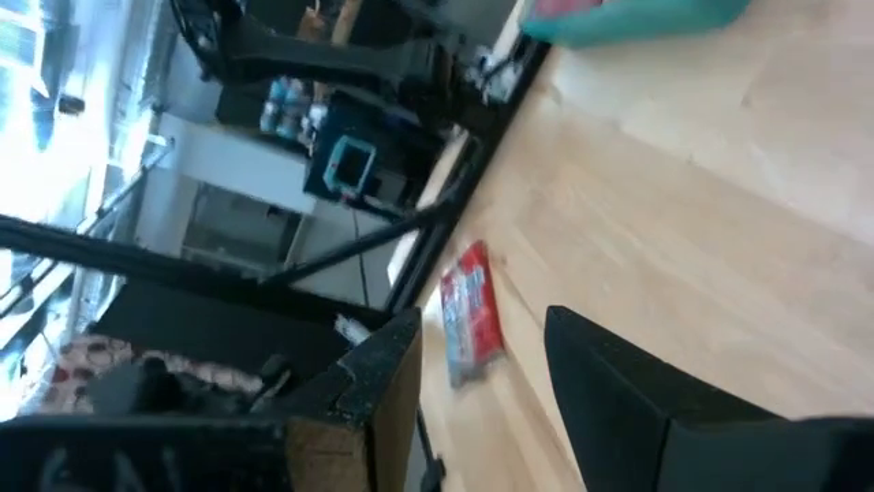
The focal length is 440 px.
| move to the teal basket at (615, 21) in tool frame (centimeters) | 14.8 right, 10.9 up, 34.7 forward |
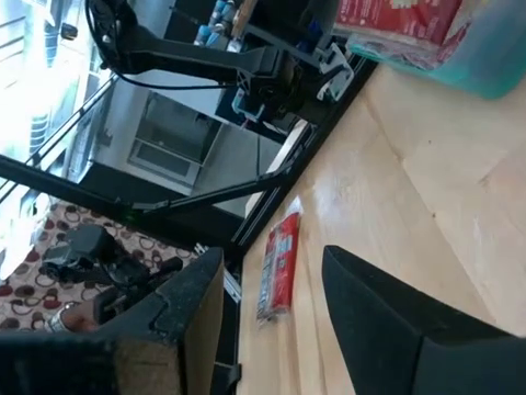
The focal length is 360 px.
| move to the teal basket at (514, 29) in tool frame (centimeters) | 19.5 right, 8.2 up, 19.3 forward |
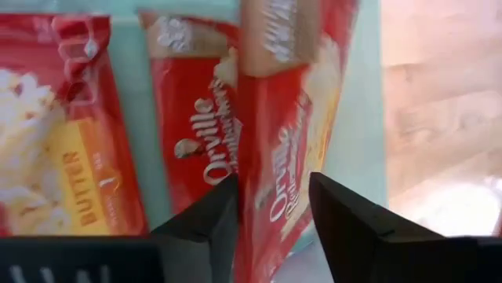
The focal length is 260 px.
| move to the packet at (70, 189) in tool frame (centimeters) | 9.3 left, 0.3 down, 0.4 forward |
